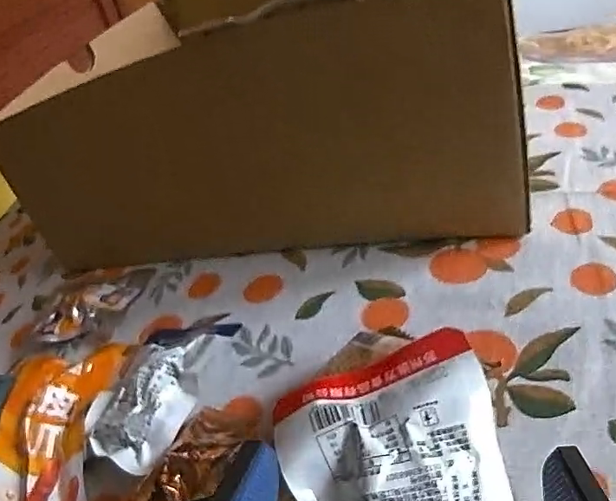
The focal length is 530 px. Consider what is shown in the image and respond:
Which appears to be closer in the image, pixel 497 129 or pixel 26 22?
pixel 497 129

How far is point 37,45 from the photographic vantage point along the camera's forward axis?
952 mm

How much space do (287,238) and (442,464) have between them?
16.6 centimetres

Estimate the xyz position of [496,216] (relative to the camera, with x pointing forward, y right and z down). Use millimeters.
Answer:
(231, 85, -17)

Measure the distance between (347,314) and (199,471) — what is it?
0.312 feet

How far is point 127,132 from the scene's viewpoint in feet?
0.820

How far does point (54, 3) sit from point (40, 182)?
0.940 meters

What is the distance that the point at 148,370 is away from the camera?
21.8 cm

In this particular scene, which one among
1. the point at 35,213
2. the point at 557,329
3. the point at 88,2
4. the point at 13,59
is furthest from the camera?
the point at 88,2

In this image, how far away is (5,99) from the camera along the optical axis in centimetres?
89.0

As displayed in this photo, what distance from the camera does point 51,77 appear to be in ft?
1.105

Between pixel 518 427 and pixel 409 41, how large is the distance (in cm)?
14.6

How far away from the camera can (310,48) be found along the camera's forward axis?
19.8 centimetres

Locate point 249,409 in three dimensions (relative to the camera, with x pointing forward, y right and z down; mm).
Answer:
(211, -25, 64)

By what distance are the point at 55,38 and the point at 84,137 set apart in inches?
37.14

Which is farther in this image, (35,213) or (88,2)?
(88,2)

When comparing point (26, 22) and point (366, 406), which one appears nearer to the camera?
point (366, 406)

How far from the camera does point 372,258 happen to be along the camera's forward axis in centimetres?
25.8

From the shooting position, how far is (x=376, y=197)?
242 mm

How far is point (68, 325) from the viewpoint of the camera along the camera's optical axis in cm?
28.3

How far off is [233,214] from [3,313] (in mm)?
214

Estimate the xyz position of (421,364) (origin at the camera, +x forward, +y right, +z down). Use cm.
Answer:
(15.0, 3.3, 3.3)

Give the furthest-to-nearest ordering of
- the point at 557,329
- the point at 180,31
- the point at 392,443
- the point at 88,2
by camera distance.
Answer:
the point at 88,2, the point at 180,31, the point at 557,329, the point at 392,443
